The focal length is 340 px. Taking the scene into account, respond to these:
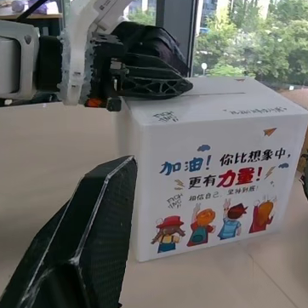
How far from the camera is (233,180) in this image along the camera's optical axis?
310 mm

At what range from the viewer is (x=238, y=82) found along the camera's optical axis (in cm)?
37.2

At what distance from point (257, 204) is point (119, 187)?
0.274 m

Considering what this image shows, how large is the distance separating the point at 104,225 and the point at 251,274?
0.275m

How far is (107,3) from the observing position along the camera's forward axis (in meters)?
0.252

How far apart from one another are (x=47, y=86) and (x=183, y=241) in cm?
18.7

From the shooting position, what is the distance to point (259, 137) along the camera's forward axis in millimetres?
295

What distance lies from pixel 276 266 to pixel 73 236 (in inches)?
11.88

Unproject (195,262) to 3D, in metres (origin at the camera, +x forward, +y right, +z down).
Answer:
(0.320, 0.039, 0.103)

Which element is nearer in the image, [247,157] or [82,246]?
[82,246]

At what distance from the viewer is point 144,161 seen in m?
0.276

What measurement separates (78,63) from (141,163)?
0.091 m

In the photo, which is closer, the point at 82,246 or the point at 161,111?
the point at 82,246

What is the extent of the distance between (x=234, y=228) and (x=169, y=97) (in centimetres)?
14.9

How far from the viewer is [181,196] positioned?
30.2 centimetres

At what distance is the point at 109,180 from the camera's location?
0.263ft

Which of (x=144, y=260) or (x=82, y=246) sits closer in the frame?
(x=82, y=246)

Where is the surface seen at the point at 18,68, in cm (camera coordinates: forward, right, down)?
(26.2, -10.2, -6.5)

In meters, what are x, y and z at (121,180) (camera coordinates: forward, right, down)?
(0.089, -0.008, 0.007)

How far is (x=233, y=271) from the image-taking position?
312mm

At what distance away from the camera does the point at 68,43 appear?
0.257 m
